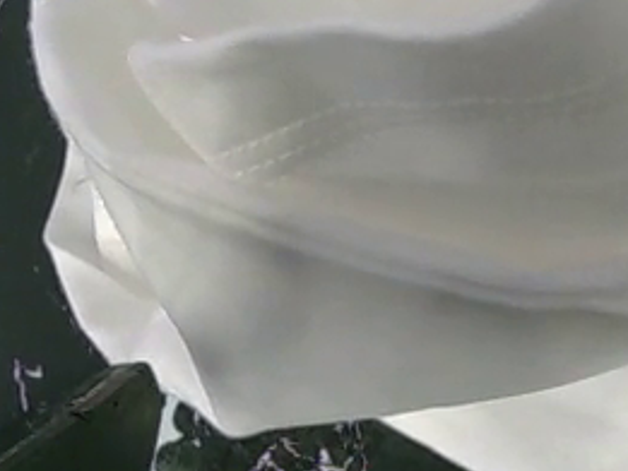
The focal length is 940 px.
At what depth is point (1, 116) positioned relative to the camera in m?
0.263

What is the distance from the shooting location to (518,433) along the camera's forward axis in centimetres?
20.3

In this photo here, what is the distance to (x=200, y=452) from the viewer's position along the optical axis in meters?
0.258

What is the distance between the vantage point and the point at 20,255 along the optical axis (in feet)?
0.897

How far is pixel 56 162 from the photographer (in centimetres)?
25.7

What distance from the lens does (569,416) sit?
0.196m

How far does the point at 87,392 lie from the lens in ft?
0.438
